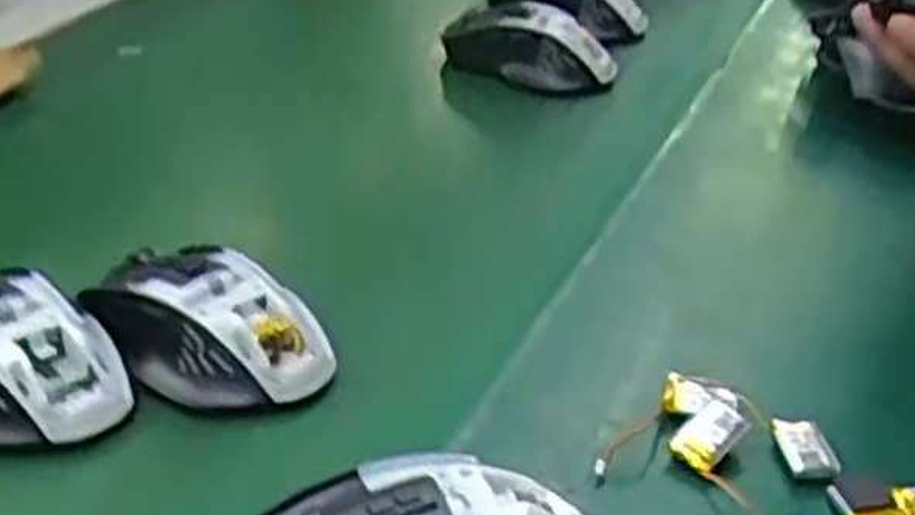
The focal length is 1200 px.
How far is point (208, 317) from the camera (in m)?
0.482
